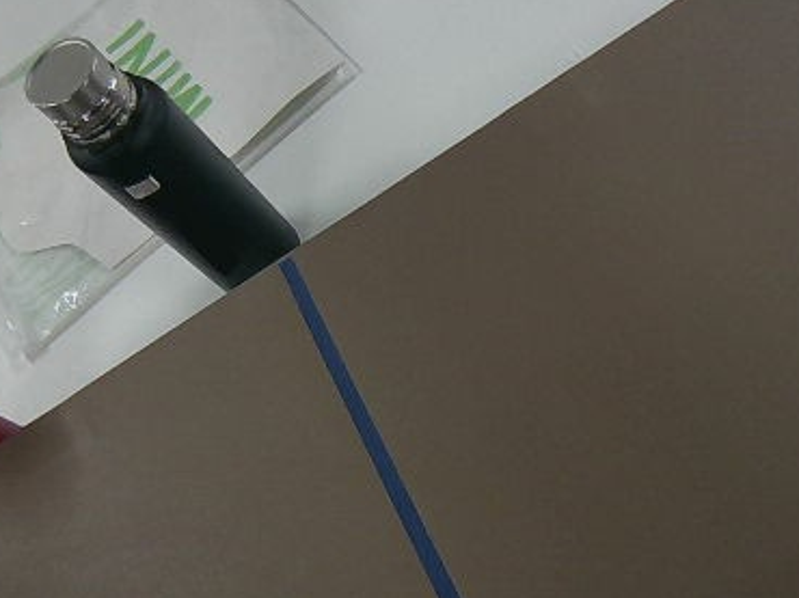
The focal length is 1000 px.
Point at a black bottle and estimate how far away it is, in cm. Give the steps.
Pixel: (128, 134)
Opposite edges: (120, 199), (196, 123)
Size in pixels = √((196 − 120)² + (199 − 123)²) = 107 px
Real size ≈ 6.9 cm
Depth = focal length × real size ÷ size in pixels = 1000 × 6.9 ÷ 107 = 64.5 cm
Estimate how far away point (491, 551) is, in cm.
51.1
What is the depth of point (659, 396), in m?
0.52
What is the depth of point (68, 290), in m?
0.82
